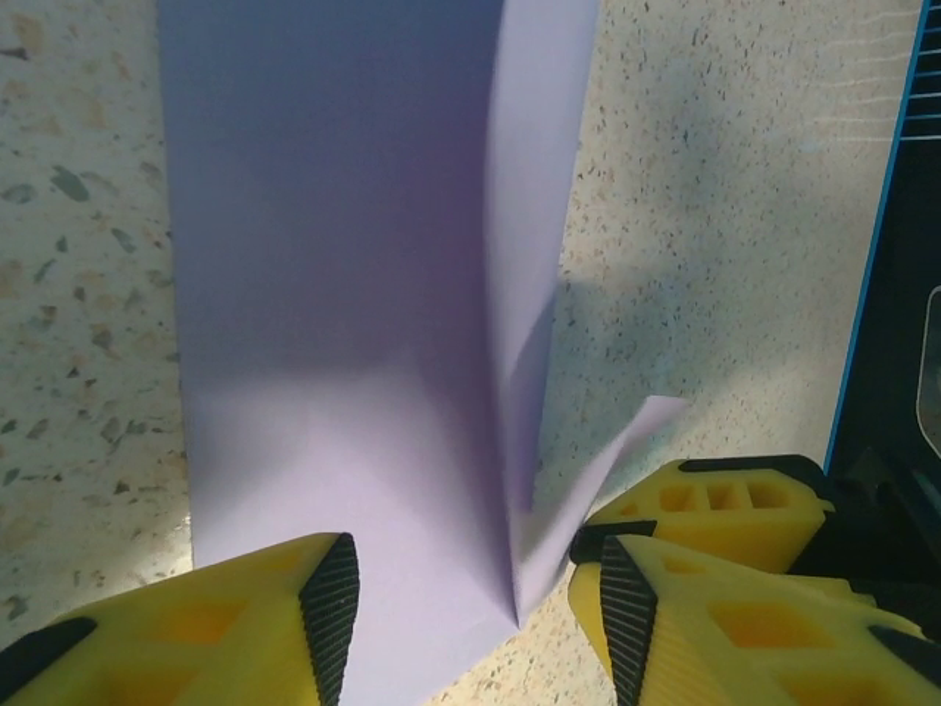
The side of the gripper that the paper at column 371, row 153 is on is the left.
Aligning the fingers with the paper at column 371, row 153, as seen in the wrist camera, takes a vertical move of 2.2in up.
